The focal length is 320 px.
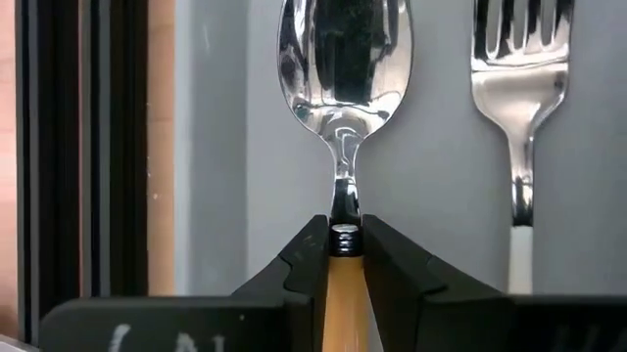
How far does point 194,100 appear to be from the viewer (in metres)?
0.12

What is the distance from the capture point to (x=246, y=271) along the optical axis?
128 mm

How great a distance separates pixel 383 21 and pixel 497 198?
68 millimetres

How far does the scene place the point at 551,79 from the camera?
9.6 centimetres

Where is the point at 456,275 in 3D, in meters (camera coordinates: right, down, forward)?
(0.029, 0.020, 0.065)

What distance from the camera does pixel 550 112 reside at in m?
0.10

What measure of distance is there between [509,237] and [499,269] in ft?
0.04

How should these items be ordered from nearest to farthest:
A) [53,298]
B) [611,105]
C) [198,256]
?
1. [611,105]
2. [198,256]
3. [53,298]

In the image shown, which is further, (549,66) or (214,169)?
(214,169)

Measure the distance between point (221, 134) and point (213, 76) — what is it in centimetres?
2.2

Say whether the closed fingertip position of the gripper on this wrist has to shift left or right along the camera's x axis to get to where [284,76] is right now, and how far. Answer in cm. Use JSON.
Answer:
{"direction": "left", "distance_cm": 2.0}

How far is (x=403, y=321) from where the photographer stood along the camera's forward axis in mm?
67

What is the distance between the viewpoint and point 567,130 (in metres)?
0.10

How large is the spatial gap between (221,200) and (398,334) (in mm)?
80

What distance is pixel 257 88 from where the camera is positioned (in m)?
0.13

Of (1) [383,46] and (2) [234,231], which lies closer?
(1) [383,46]

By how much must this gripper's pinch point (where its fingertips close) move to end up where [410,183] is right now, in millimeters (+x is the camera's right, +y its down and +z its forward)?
(23, -18, 2)

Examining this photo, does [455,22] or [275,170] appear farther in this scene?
[275,170]

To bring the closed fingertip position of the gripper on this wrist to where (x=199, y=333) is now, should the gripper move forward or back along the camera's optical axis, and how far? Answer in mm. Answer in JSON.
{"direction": "back", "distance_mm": 73}

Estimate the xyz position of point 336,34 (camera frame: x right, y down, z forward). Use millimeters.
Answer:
(6, -44, 96)

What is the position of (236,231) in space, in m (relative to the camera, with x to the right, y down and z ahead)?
(-0.032, 0.021, 0.126)

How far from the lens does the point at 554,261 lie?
0.10 meters

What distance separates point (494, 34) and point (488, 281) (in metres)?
0.08

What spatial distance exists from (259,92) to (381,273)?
0.281ft

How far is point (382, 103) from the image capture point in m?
0.10

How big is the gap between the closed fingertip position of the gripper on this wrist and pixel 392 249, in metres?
0.03

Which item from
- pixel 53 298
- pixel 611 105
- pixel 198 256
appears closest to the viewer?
pixel 611 105
